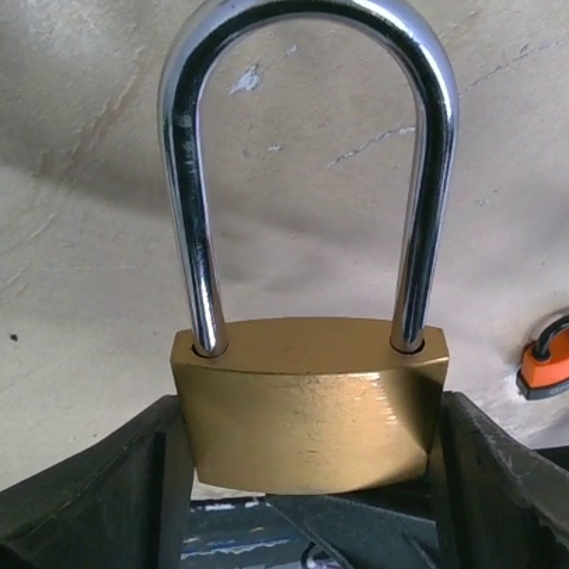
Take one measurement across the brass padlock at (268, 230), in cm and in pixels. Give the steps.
Physical span ≈ 4.5 cm
Edge pixels: (177, 230), (439, 230)
Apparent span = 439 − 177 = 262 px
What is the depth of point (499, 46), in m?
0.16
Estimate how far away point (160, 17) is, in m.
0.12
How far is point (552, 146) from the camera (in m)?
0.21
